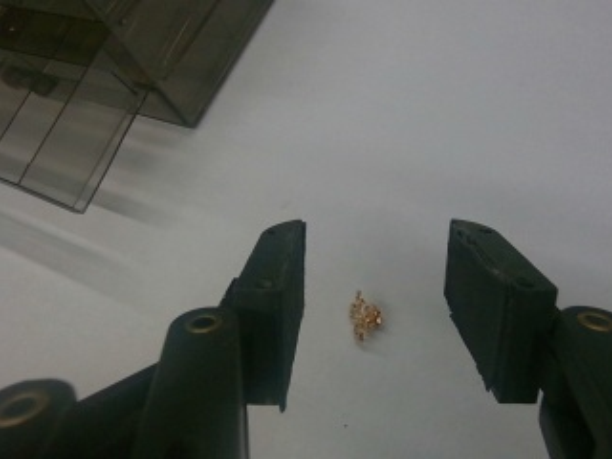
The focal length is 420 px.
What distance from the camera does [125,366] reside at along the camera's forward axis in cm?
19.7

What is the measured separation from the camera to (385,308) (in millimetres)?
175

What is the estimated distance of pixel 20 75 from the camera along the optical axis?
25.7 centimetres

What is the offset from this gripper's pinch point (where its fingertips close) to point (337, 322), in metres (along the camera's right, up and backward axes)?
(-0.004, -0.033, -0.067)

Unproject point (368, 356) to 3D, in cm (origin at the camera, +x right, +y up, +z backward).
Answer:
(2.6, -5.2, -16.9)

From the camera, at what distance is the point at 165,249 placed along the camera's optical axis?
21.8cm

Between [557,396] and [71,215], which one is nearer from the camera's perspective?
[557,396]

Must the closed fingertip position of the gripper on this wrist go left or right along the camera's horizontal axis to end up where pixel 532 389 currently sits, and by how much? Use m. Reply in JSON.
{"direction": "right", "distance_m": 0.023}

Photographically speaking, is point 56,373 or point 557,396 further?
point 56,373

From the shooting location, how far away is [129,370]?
0.644ft

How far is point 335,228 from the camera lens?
0.196 m

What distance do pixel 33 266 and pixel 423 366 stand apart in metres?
0.211

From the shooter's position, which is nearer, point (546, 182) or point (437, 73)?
point (546, 182)

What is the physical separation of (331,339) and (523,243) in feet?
0.297

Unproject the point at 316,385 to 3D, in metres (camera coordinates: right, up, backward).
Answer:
(0.005, -0.064, -0.170)

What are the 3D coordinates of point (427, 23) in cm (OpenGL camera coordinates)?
(6.9, 11.7, -23.0)

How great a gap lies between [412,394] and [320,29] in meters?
0.210

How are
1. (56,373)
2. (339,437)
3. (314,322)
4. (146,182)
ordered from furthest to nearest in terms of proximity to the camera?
(146,182) > (56,373) > (314,322) > (339,437)

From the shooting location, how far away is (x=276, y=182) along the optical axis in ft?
0.708

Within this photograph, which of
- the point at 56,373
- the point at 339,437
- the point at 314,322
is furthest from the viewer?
the point at 56,373

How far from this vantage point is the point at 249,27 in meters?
0.259

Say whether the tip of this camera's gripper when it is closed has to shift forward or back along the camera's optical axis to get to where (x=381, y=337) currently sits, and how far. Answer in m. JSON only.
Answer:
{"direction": "forward", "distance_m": 0.059}

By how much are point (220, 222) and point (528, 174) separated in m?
0.149

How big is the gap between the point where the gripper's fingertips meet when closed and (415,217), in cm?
8.3

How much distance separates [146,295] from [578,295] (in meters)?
0.193

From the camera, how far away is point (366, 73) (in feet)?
0.748

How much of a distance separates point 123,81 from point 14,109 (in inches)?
5.84
